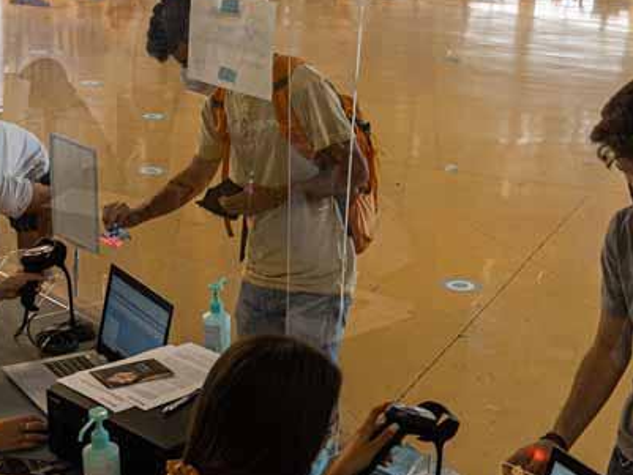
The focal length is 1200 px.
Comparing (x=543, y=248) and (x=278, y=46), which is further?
(x=543, y=248)

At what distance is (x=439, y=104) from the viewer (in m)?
9.19

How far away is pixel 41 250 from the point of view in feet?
11.4

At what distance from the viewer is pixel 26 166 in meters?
4.15

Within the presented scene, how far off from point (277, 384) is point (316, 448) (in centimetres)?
12

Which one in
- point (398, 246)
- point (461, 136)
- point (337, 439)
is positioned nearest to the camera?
point (337, 439)

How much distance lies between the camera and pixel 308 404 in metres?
1.73

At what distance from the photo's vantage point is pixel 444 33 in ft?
40.8

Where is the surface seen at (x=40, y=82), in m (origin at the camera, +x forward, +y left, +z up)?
(6.21, 1.39, 0.78)

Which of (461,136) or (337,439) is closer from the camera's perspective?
(337,439)

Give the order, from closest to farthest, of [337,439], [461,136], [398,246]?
[337,439] → [398,246] → [461,136]

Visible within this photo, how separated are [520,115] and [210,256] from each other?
5433 millimetres

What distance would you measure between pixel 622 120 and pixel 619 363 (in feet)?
1.87

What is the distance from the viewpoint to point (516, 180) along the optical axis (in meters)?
7.19

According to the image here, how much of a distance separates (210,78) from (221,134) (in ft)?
0.74

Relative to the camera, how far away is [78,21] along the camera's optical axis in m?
8.61

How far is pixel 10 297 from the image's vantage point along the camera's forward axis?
3.48 meters

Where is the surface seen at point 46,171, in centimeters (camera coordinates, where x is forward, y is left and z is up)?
(422, 93, 23)

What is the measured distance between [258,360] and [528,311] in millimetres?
3668

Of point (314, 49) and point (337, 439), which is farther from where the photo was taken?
point (314, 49)

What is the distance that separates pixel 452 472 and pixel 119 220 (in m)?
1.56

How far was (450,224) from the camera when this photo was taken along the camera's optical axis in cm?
640

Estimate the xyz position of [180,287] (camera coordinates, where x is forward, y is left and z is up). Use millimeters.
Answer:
(4150, 461, -174)
